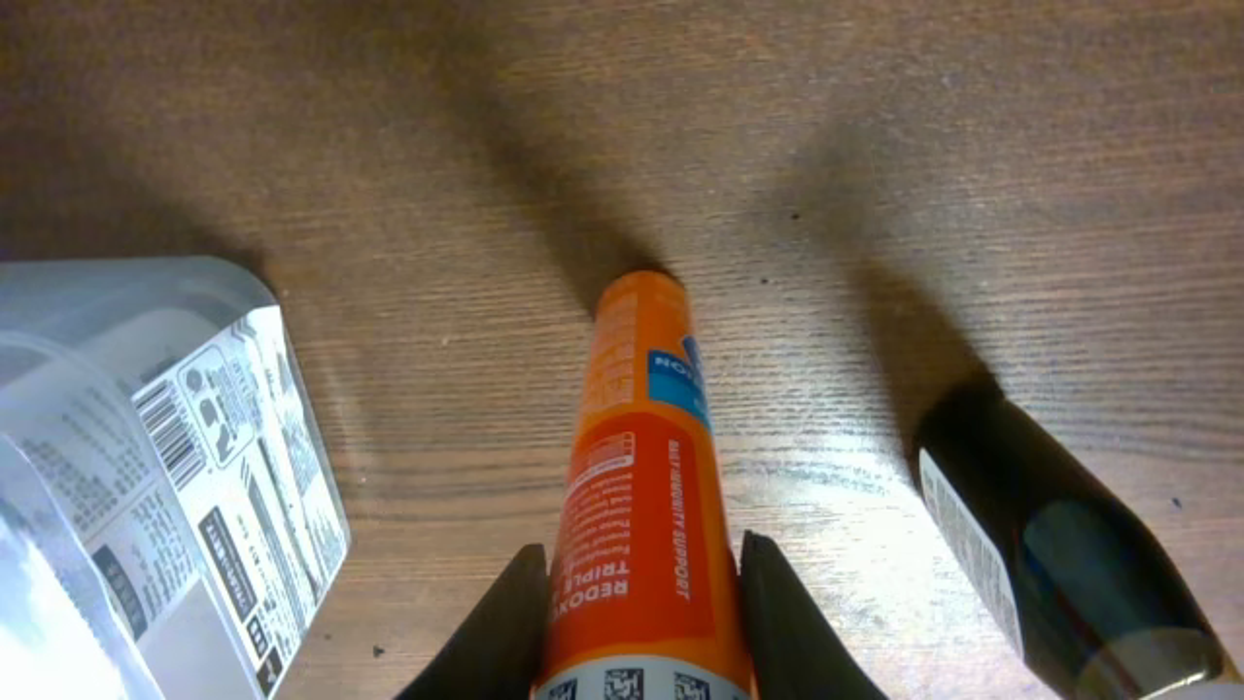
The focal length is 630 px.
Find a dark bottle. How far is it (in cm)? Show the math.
Pixel: (1070, 566)
Opposite edges: (988, 607), (1127, 510)
Size in pixels = √((1127 - 988)² + (607 - 510)²) = 169 px
Actual size ≈ 3.8 cm
Depth = focal length × actual size / size in pixels = 630 × 3.8 / 169 = 14.2 cm
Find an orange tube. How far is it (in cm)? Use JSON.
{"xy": [646, 629], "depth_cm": 6.9}
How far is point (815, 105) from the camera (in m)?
0.159
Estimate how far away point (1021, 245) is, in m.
0.172
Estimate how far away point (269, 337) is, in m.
0.172
